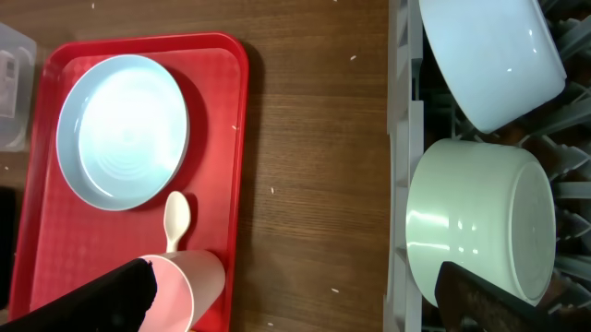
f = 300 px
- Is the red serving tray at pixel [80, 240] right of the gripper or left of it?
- Looks like left.
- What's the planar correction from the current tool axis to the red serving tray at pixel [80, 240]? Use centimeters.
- Go 26.7 cm left and 16.9 cm down.
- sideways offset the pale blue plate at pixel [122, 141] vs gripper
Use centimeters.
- About 21.2 cm left, I think.
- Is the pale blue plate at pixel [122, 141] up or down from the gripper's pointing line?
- It's down in the gripper's frame.
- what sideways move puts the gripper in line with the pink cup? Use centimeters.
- Approximately 8.8 cm left.
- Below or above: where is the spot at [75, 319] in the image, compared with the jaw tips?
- In the image, the spot at [75, 319] is below the jaw tips.
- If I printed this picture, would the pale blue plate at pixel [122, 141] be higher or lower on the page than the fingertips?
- The pale blue plate at pixel [122, 141] is higher in the picture.
